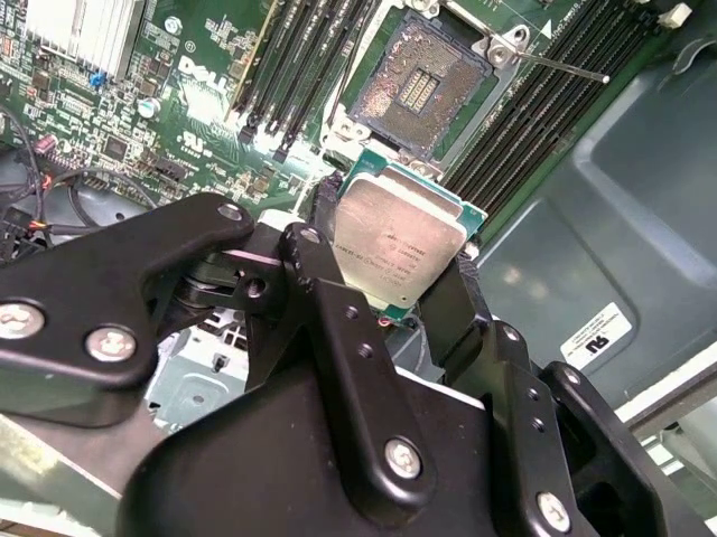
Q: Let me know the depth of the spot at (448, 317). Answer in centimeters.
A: 14.0 cm
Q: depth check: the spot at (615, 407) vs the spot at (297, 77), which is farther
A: the spot at (297, 77)
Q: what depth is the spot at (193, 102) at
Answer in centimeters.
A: 23.7 cm
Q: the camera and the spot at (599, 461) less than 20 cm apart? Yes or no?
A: yes
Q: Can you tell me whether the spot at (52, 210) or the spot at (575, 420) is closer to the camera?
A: the spot at (575, 420)
